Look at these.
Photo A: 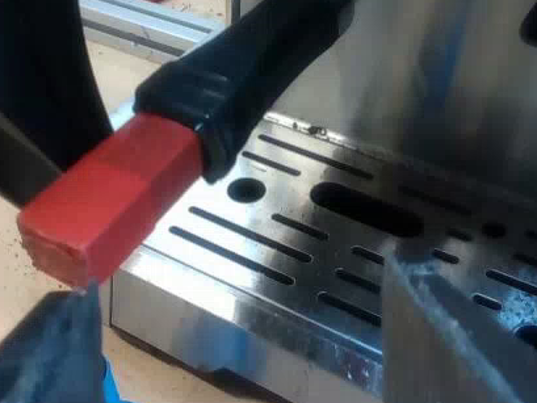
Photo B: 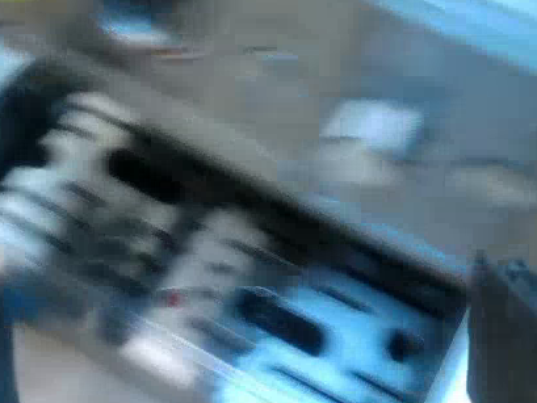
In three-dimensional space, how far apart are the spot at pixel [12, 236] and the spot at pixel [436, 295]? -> 9 inches
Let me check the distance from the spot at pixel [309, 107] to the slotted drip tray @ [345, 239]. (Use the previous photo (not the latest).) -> 3 inches
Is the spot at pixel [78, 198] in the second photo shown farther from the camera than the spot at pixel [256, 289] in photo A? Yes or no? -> Yes
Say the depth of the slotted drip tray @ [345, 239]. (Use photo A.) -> 14 inches
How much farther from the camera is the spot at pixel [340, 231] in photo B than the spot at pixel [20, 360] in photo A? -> 13 inches
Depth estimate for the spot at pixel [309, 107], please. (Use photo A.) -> 17 inches
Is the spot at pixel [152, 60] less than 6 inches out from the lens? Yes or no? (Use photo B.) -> No
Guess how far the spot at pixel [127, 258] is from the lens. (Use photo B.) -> 16 inches
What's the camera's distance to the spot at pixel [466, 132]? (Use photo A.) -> 15 inches
